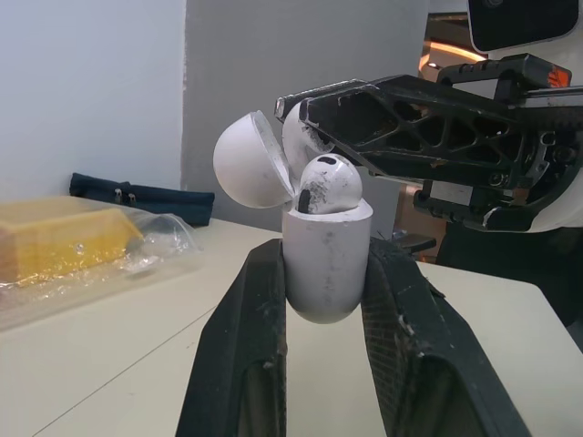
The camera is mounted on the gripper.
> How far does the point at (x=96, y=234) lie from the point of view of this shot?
46.6 cm.
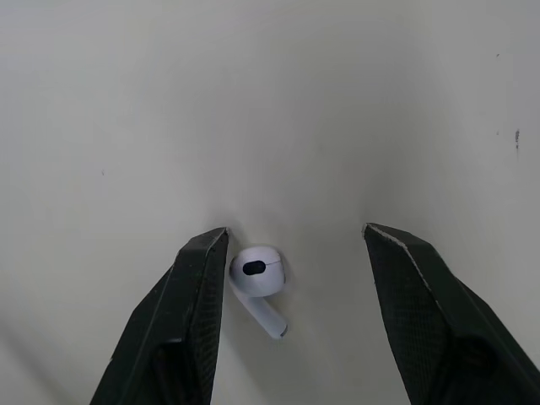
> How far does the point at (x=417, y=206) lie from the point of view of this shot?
10.1 cm.
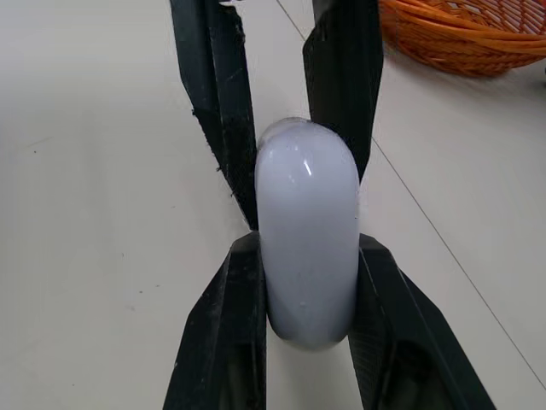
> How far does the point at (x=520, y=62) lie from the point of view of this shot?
34.8 cm.
